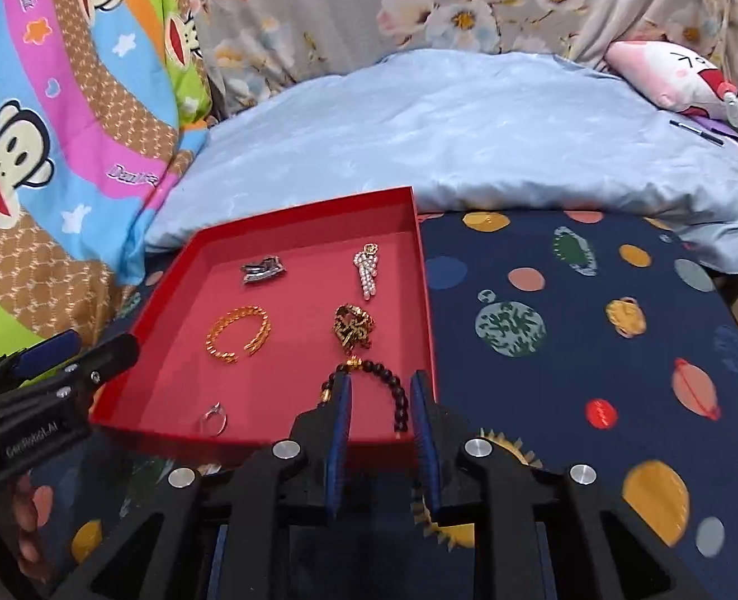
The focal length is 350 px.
distance the light blue pillow located at (490, 135) to the red tray located at (166, 308):
44.6 centimeters
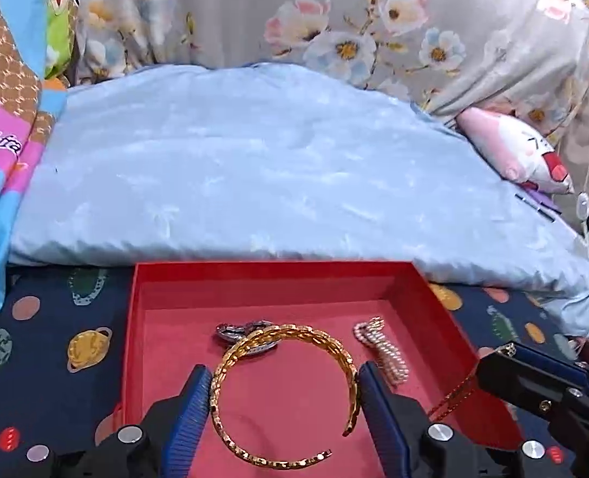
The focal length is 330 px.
distance the red tray located at (267, 273) to the pink plush toy located at (521, 153):
95.1 centimeters
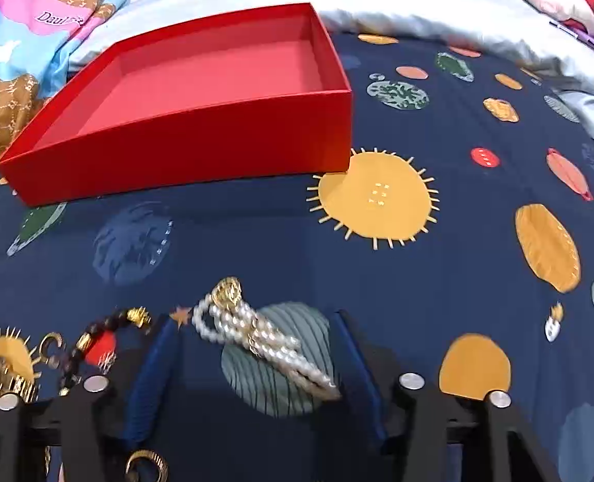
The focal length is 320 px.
distance the spot at pixel (241, 435) to the gold clasp located at (228, 292):
6.0 centimeters
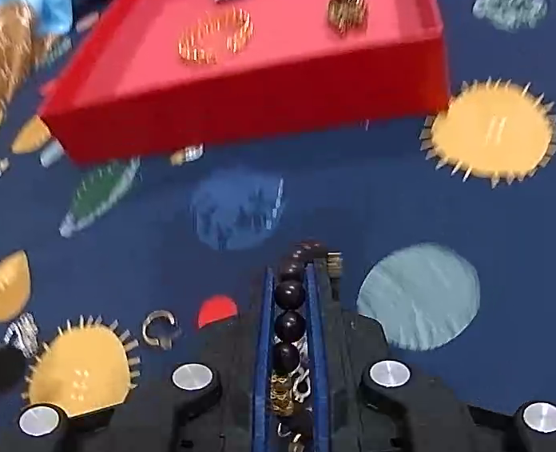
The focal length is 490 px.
distance the spot at pixel (535, 86) to the spot at pixel (493, 10):
8.4 centimeters
